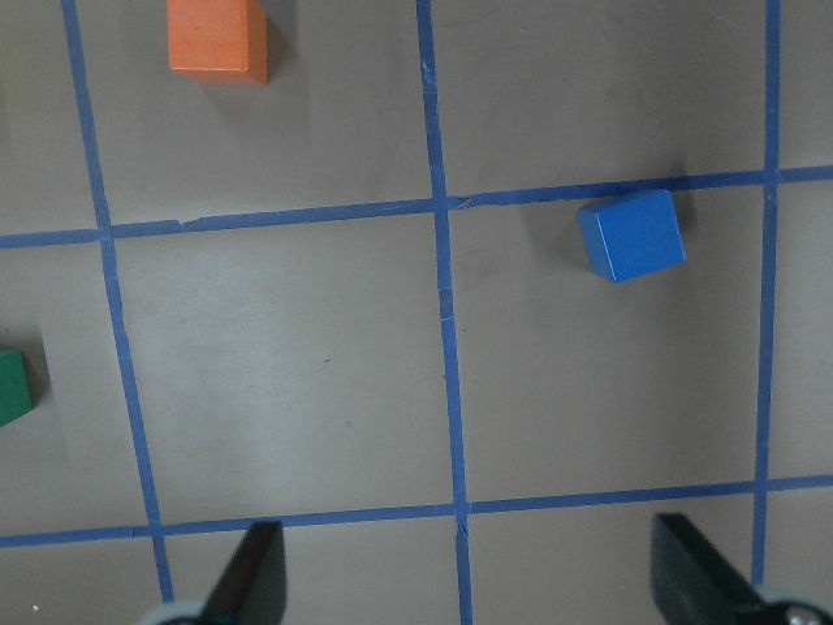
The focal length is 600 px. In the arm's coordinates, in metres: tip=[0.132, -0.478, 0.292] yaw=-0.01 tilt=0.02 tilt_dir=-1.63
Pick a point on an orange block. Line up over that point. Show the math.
Orange block: pixel (215, 35)
Spot straight below the gripper: (438, 343)
Offset right in the image ≈ -0.133 m
Offset up in the image ≈ 0.203 m
Image right, in the arm's axes = (cos(yaw), sin(yaw)) = (cos(-0.01), sin(-0.01)) = (1.000, -0.010)
Image up, in the arm's axes = (-sin(yaw), cos(yaw)) = (0.010, 1.000)
Move = offset right · image right + offset up · image up = -0.133 · (1.000, -0.010) + 0.203 · (0.010, 1.000) = (-0.131, 0.204) m
New position = tip + move = (0.132, -0.478) + (-0.131, 0.204) = (0.001, -0.274) m
Distance to move = √((-0.131)² + 0.204²) = 0.242 m
Lined up before the move (within 0.02 m)? 0.242 ≥ 0.02, so no
